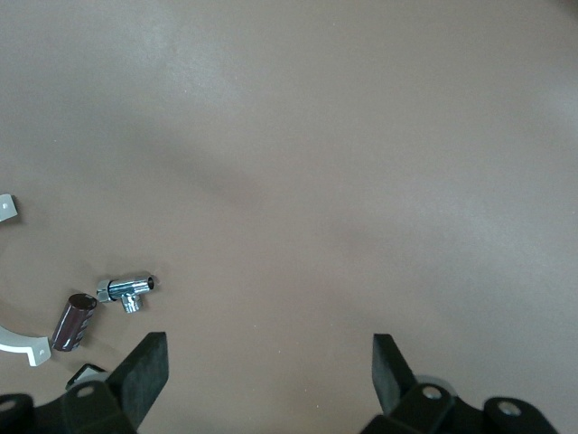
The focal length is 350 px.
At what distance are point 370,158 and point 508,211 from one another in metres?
0.156

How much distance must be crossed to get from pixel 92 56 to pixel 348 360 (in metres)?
0.430

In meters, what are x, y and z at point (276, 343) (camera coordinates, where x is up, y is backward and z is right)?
(-0.142, -0.406, -0.018)

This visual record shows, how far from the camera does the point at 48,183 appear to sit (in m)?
0.384

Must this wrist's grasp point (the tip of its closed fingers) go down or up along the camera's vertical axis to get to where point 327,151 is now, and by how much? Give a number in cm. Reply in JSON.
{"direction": "up", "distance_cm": 13.4}

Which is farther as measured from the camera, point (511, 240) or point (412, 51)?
point (511, 240)

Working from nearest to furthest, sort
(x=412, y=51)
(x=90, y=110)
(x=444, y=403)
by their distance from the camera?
(x=444, y=403), (x=412, y=51), (x=90, y=110)

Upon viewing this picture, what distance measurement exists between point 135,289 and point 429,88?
37.4cm

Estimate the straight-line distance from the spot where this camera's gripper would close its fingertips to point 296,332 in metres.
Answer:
0.248

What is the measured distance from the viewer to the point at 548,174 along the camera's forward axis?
35.6cm

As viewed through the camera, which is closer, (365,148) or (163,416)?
(365,148)

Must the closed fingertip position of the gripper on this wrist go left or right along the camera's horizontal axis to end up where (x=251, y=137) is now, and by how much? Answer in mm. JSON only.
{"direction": "left", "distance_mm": 32}

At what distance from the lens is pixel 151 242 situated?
39.1 centimetres

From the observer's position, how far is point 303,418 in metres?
0.423

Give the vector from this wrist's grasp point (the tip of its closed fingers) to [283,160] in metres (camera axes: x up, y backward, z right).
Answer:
(0.125, -0.202, 0.001)

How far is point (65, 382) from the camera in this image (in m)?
0.430

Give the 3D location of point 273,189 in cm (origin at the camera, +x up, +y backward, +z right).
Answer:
(3.3, -37.3, -2.0)

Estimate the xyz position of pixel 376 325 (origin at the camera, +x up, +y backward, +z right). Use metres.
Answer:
(-0.119, -0.396, 0.096)

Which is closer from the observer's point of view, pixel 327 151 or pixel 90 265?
pixel 327 151

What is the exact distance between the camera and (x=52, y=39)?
1.165ft

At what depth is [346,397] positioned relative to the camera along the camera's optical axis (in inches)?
16.34

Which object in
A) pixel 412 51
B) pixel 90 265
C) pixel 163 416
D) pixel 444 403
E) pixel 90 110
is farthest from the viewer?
pixel 163 416

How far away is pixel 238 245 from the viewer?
386 mm

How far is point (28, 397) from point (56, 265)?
1.175ft

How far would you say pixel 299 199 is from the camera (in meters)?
0.373

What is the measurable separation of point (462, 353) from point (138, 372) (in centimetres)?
38.5

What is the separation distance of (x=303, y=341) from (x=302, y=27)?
1.097ft
